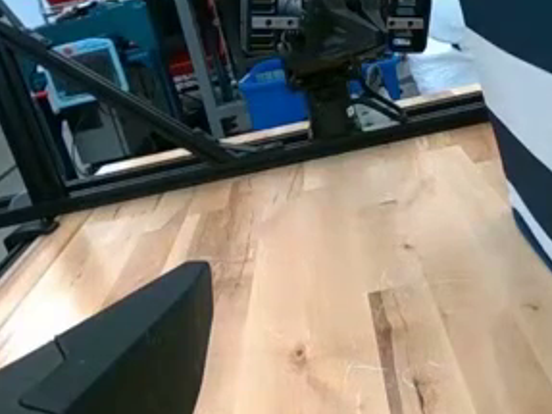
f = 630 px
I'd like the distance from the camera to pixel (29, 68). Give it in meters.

0.758 meters from the camera.

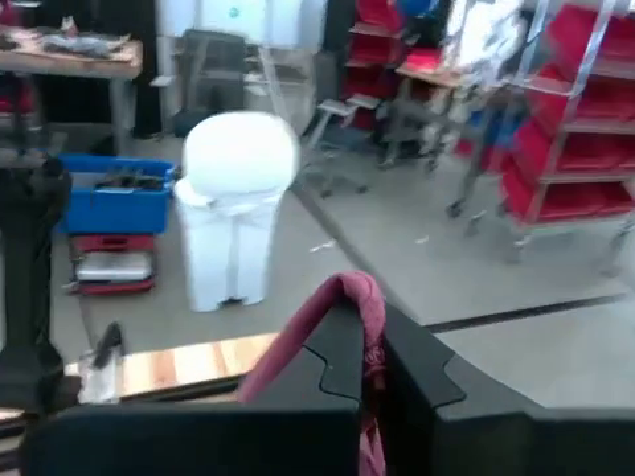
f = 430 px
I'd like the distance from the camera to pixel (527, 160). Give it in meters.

2.752 meters from the camera.

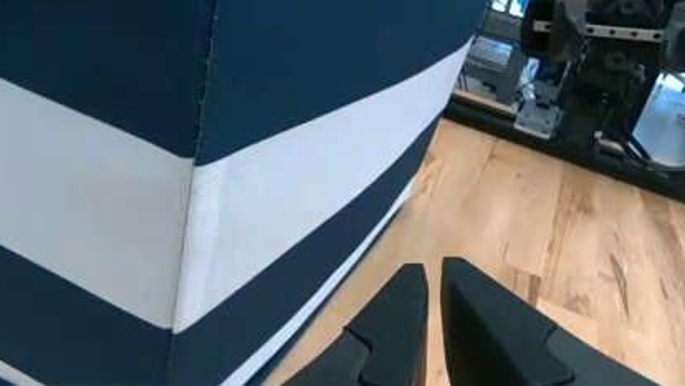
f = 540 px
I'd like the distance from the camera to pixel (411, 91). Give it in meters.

0.293 meters from the camera.

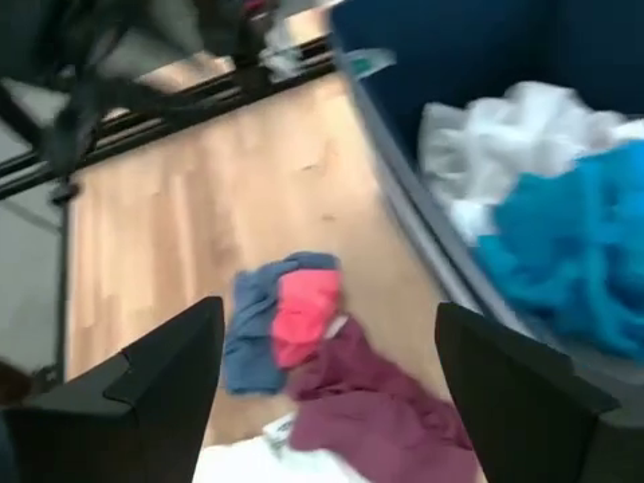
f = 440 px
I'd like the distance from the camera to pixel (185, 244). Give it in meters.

0.626 meters from the camera.

